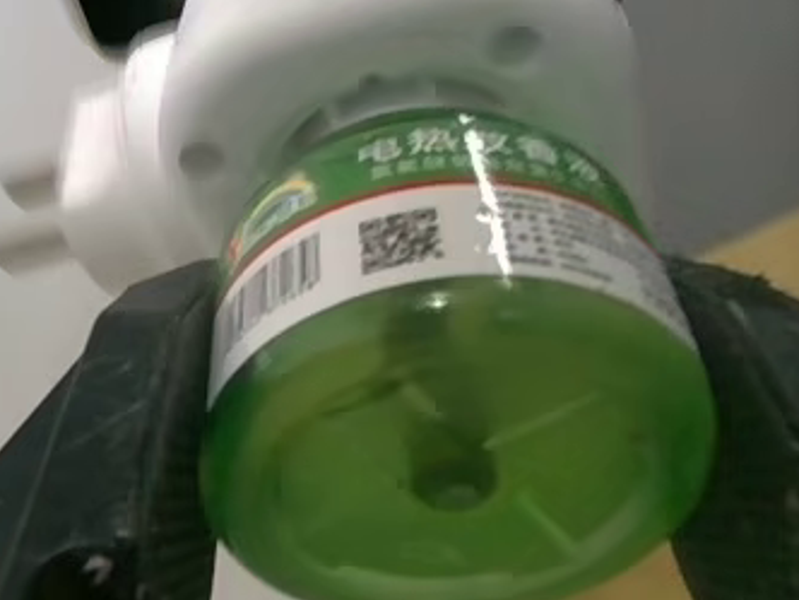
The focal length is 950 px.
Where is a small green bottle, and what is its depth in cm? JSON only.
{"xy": [463, 425], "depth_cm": 7.2}
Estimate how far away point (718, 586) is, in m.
0.078
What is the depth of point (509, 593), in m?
0.084
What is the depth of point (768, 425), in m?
0.068
